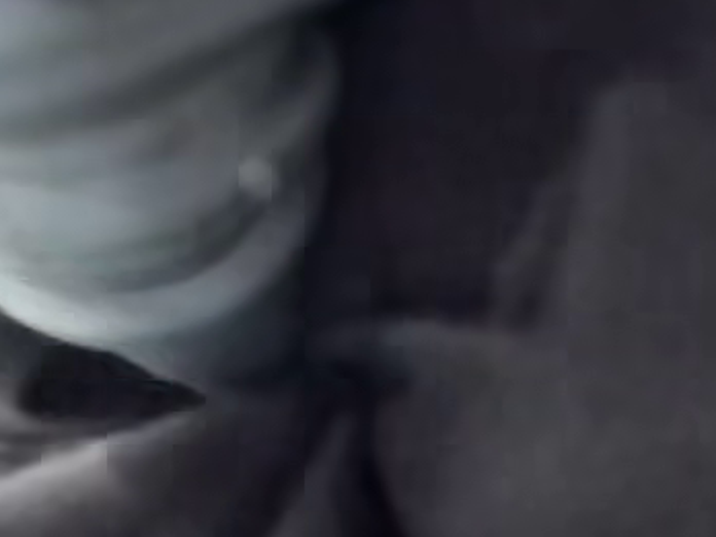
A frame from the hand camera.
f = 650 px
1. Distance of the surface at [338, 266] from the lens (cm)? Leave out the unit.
7.8
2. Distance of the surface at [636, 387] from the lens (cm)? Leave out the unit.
6.0
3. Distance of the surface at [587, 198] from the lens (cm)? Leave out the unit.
6.7
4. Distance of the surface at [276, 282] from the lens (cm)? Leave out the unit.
7.6
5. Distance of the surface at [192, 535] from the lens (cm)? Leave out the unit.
6.6
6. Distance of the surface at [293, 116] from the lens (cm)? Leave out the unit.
7.8
